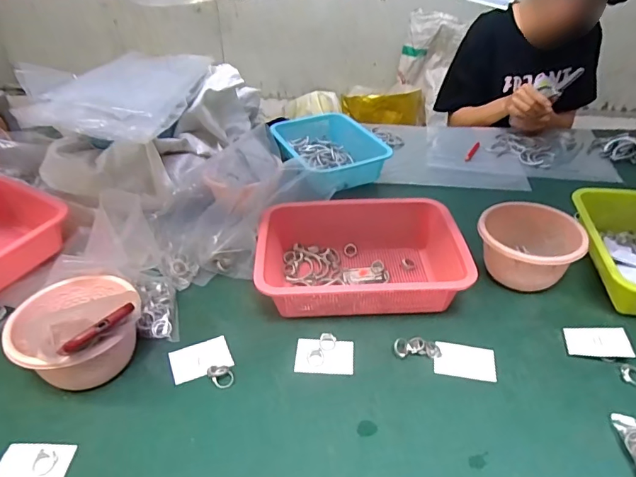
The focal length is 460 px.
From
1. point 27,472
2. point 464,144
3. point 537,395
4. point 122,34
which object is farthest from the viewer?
point 122,34

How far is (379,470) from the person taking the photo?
488 mm

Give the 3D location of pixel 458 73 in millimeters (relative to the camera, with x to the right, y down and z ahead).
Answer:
(392, -459, 1279)

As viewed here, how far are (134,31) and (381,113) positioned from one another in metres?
1.262

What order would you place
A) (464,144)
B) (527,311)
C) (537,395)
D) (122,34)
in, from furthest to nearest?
(122,34) > (464,144) > (527,311) > (537,395)

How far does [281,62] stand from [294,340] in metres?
1.796

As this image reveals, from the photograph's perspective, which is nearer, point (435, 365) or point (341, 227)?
point (435, 365)

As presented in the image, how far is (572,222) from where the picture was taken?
696mm

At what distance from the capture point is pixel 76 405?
21.88 inches

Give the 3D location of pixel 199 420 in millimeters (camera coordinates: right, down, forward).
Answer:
(-141, 215, 544)

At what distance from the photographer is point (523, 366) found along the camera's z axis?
0.589 meters

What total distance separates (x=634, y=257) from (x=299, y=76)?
176.3 cm

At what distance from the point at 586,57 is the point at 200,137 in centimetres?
104.7

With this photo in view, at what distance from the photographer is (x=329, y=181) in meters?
0.919

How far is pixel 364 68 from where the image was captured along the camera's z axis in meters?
2.154

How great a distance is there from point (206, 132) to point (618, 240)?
2.652ft

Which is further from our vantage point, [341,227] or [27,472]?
[341,227]

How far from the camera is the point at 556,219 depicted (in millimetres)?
715

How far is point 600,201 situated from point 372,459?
608mm

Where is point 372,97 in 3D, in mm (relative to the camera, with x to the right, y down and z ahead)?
(198, -517, 1679)

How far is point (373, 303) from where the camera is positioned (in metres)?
0.674

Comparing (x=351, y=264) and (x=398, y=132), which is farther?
(x=398, y=132)

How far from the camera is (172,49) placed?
2.192m
